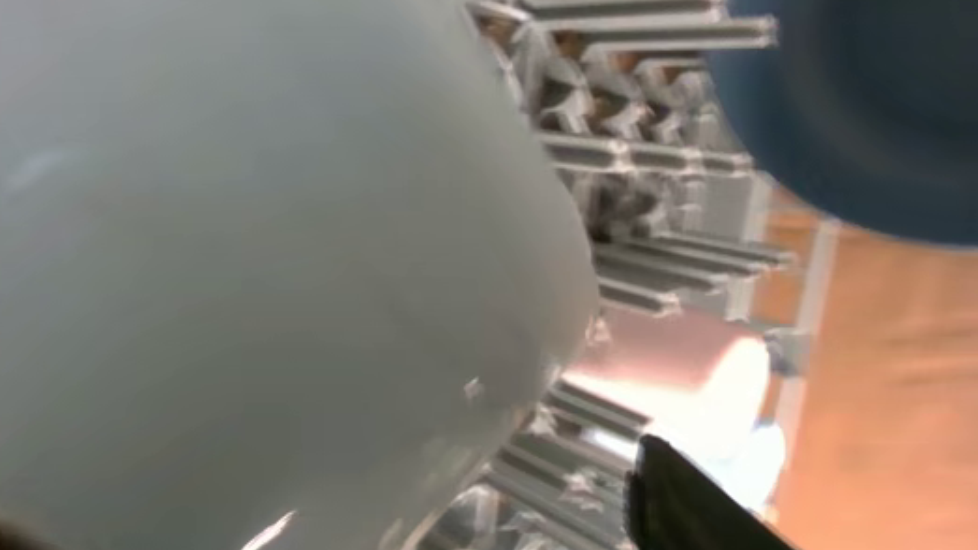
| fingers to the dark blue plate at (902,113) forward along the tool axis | 18 centimetres |
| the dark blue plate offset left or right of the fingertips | 17 centimetres right |
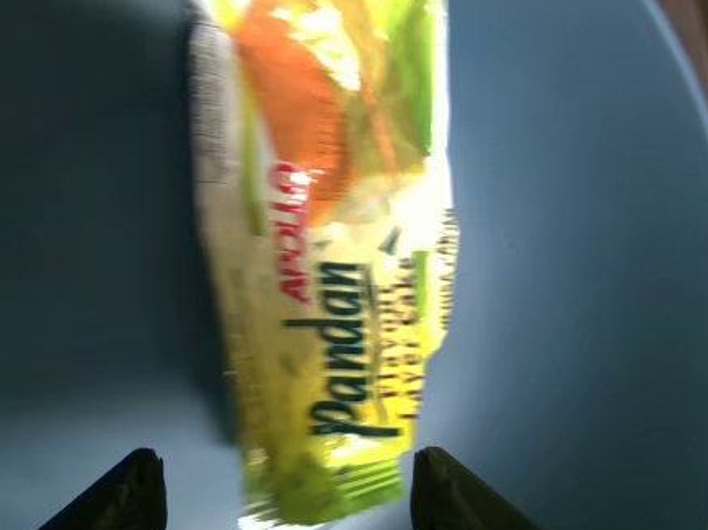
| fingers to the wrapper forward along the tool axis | 4 centimetres |
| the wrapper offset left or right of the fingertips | 1 centimetre right |
